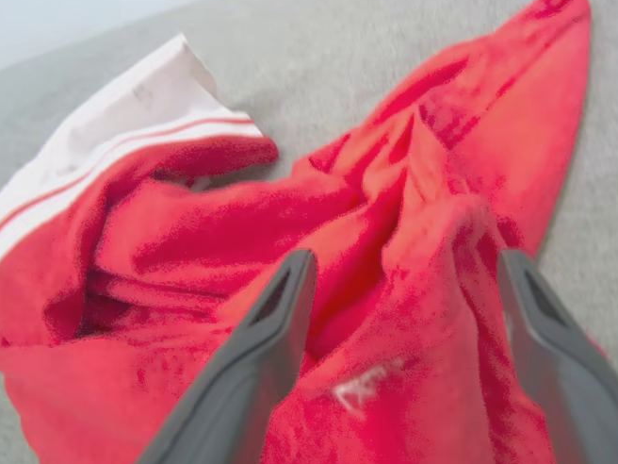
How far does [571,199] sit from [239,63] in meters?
0.237

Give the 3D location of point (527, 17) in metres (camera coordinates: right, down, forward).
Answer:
(0.100, -0.101, 0.199)

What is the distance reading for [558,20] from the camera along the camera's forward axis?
19.2cm

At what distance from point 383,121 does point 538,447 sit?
136 mm

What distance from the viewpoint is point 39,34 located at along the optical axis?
2.520 feet

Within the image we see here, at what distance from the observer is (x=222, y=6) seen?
1.338 ft

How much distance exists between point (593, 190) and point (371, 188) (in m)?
0.083

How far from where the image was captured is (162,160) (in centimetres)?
19.7

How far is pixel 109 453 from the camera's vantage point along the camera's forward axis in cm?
17.1

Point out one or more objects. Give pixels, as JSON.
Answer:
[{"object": "garment", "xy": [386, 307]}]

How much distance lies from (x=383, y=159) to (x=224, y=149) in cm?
7.8

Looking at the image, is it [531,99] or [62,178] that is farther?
[62,178]

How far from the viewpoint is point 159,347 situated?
0.158m

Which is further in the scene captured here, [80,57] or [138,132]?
[80,57]

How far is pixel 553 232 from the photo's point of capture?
0.154 meters

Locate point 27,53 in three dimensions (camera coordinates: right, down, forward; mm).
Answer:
(-433, -279, 805)

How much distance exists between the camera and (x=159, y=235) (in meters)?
0.175

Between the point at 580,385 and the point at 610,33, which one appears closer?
the point at 580,385
